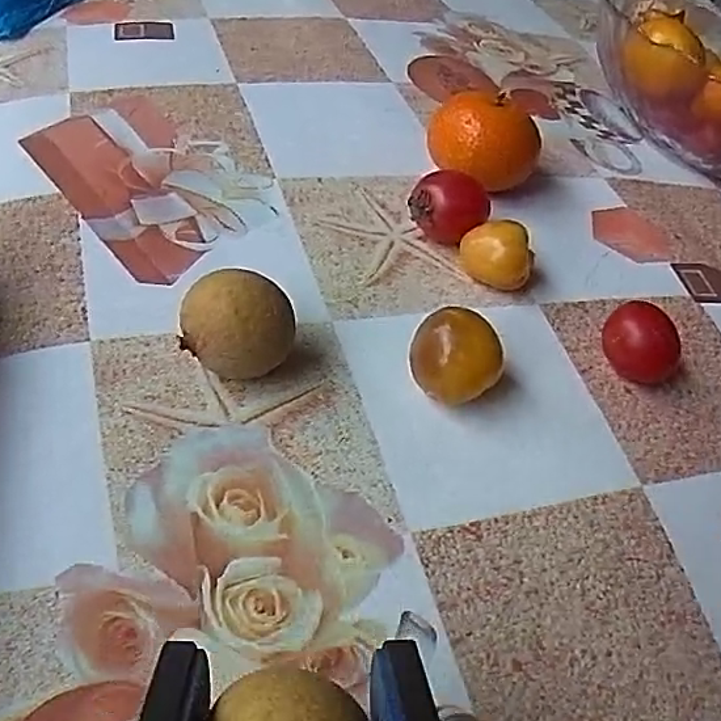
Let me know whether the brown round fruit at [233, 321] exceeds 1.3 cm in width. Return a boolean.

true

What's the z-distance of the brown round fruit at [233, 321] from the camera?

about 18.1 cm

